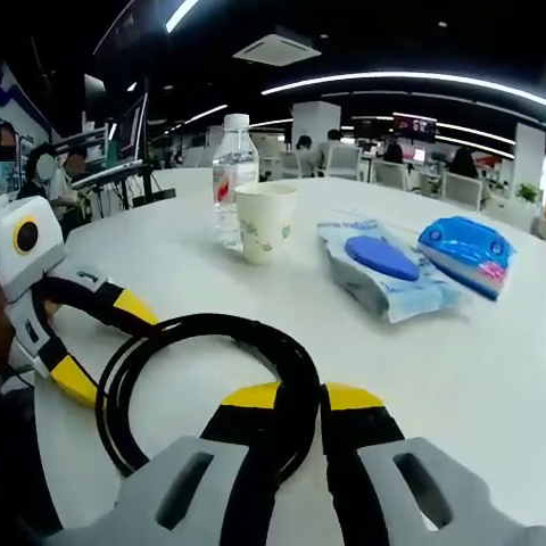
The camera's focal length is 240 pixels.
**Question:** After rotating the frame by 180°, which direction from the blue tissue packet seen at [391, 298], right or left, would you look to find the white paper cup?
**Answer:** right

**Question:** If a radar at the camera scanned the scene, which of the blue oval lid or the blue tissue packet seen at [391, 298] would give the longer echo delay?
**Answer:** the blue oval lid

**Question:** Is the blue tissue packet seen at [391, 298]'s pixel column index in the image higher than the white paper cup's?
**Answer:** yes

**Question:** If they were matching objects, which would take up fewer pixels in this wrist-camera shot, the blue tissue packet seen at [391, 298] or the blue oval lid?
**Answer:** the blue oval lid

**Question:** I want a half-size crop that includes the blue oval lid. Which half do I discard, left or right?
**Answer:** left

